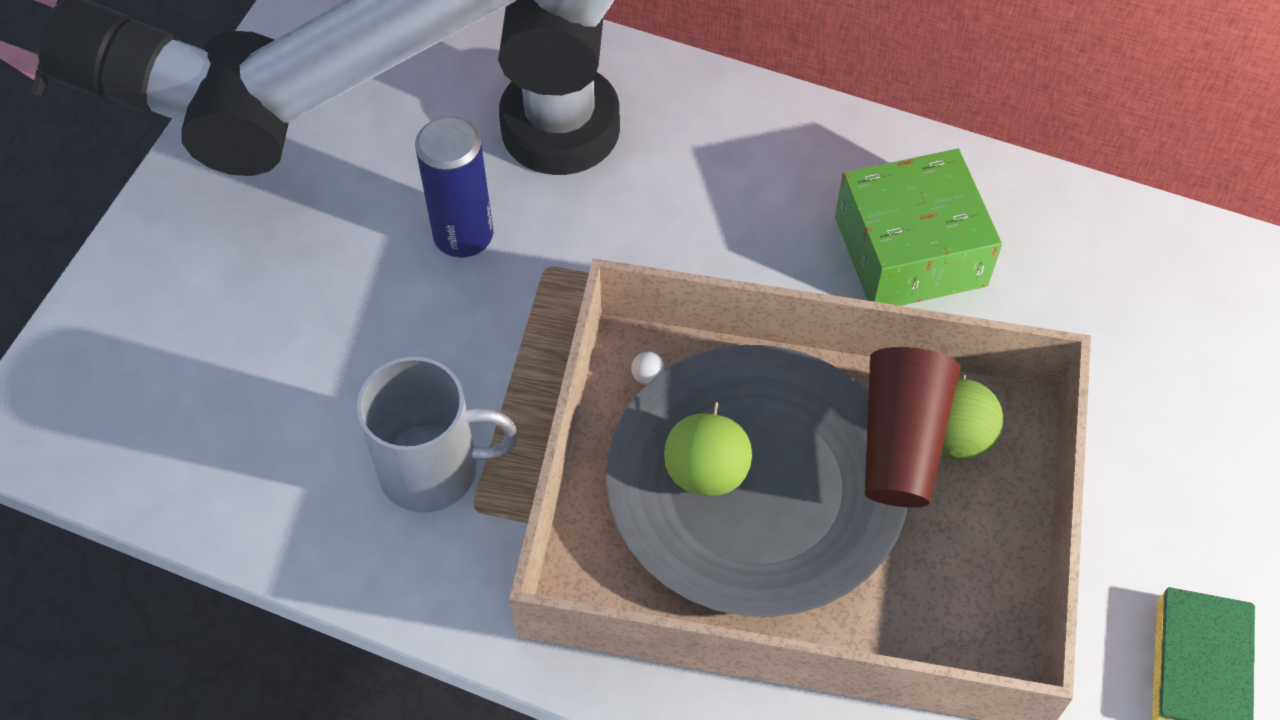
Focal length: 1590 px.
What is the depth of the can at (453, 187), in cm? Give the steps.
Real size ~ 5.2 cm
Opposite edges: (424, 193), (486, 181)
Apparent size = sqrt((486 - 424)**2 + (193 - 181)**2) = 63 px
Distance = focal length * real size / apparent size = 1590 * 5.2 / 63 = 131.2 cm
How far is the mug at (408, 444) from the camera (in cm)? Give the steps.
Real size ~ 9.1 cm
Opposite edges: (377, 476), (462, 391)
Apparent size = sqrt((462 - 377)**2 + (476 - 391)**2) = 120 px
Distance = focal length * real size / apparent size = 1590 * 9.1 / 120 = 120.6 cm
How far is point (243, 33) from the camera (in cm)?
132.6
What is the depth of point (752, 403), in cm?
129.0
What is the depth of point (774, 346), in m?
1.299
